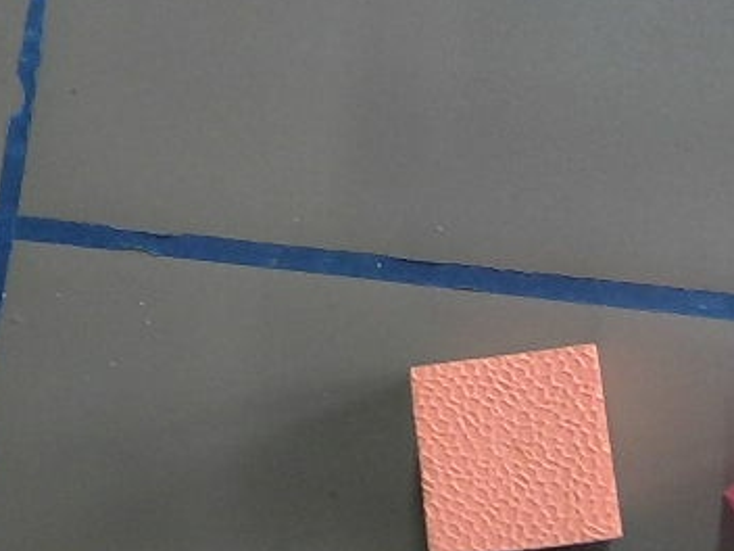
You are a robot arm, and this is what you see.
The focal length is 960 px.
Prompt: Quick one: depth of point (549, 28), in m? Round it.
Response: Measured from the camera, point (549, 28) is 0.36 m away.

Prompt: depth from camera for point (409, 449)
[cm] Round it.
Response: Point (409, 449) is at a depth of 36 cm.

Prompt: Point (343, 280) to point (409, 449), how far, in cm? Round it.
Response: Going straight from point (343, 280) to point (409, 449) covers 7 cm.

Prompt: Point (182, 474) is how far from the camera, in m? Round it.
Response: Point (182, 474) appears at a camera distance of 0.38 m.

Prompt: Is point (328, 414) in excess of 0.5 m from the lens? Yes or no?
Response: No.

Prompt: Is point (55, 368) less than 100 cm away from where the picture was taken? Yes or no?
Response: Yes.

